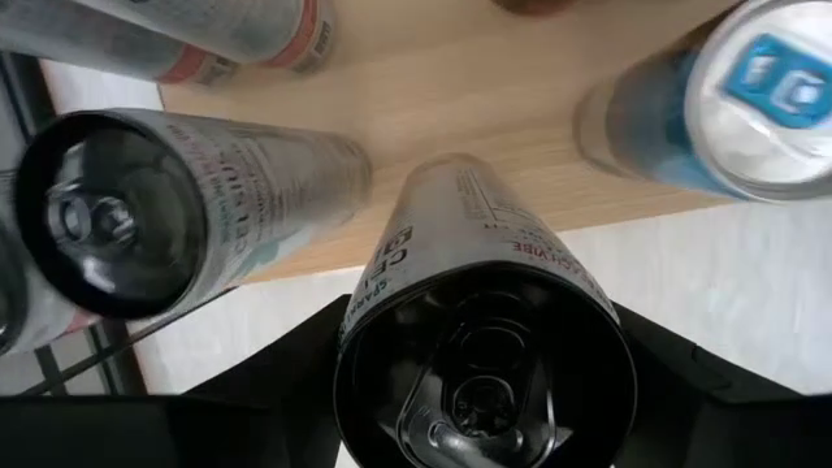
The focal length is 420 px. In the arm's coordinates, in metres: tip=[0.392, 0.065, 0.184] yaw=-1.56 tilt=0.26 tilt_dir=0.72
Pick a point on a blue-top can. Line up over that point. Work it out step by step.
Blue-top can: at (728, 96)
Where the gripper would land: (458, 312)
Gap right in the picture ≈ 0.067 m
Gap up in the picture ≈ 0.054 m
Picture right, in the arm's axes = (cos(yaw), sin(yaw)) = (cos(-1.56), sin(-1.56)) = (0.011, -1.000)
Picture up, in the arm's axes = (-sin(yaw), cos(yaw)) = (1.000, 0.011)
Move = gap right · picture right + gap up · picture up = 0.067 · (0.011, -1.000) + 0.054 · (1.000, 0.011) = (0.055, -0.066) m
Goal = tip + move = (0.392, 0.065) + (0.055, -0.066) = (0.447, -0.001) m
Length of the move = √(0.055² + (-0.066)²) = 0.086 m
Already lined up (within 0.02 m)? 0.086 ≥ 0.02, so no
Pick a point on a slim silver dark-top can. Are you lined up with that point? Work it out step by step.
Slim silver dark-top can: at (481, 324)
Where the gripper would land: (458, 312)
Gap right in the picture ≈ 0.007 m
Gap up in the picture ≈ 0.009 m (measured in the arm's xy plane; from this camera angle, the point appears below the landing spot)
Picture right, in the arm's axes = (cos(yaw), sin(yaw)) = (cos(-1.56), sin(-1.56)) = (0.011, -1.000)
Picture up, in the arm's axes = (-sin(yaw), cos(yaw)) = (1.000, 0.011)
Move = gap right · picture right + gap up · picture up = 0.007 · (0.011, -1.000) + 0.009 · (1.000, 0.011) = (0.009, -0.007) m
Goal = tip + move = (0.392, 0.065) + (0.009, -0.007) = (0.401, 0.058) m
Length of the move = √(0.009² + (-0.007)²) = 0.011 m
Lined up (within 0.02 m)? 0.011 < 0.02, so yes
